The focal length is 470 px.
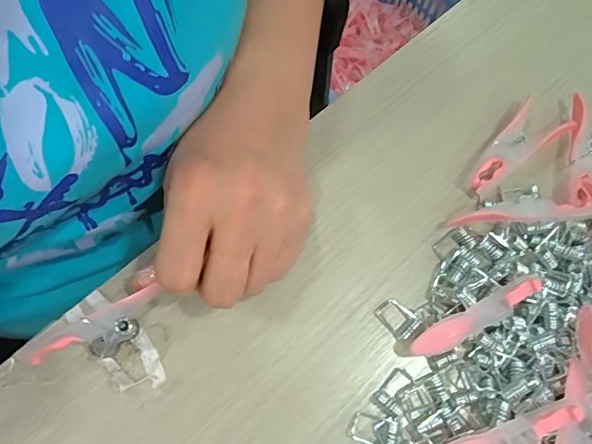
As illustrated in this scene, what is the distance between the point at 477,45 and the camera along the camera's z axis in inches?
12.71

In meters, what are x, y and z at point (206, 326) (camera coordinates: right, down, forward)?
(-0.047, 0.055, 0.249)

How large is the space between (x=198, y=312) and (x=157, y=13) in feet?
0.48

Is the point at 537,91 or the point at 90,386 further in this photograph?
the point at 537,91

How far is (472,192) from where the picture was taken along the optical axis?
0.916 feet

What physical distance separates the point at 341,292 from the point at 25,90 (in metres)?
0.17

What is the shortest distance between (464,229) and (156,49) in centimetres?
18.7

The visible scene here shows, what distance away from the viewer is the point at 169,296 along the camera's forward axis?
0.828 ft

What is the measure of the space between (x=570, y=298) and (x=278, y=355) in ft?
0.53

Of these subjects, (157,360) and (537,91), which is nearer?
(157,360)

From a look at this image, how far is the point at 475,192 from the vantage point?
0.912 feet

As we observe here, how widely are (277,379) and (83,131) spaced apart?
149 millimetres

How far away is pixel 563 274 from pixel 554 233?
0.02 meters

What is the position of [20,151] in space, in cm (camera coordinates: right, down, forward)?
(-10.7, -2.7, 18.5)

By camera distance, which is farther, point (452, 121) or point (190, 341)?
point (452, 121)

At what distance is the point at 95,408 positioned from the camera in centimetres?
23.3

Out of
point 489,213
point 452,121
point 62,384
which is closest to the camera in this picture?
point 62,384

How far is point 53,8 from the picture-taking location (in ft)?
0.58

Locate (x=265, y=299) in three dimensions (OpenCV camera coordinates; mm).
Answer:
(-16, 42, 253)

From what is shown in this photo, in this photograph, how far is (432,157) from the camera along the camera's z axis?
0.954 ft

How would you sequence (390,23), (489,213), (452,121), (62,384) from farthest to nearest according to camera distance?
(390,23) → (452,121) → (489,213) → (62,384)

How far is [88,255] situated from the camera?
0.32 meters

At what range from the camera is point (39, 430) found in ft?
0.75
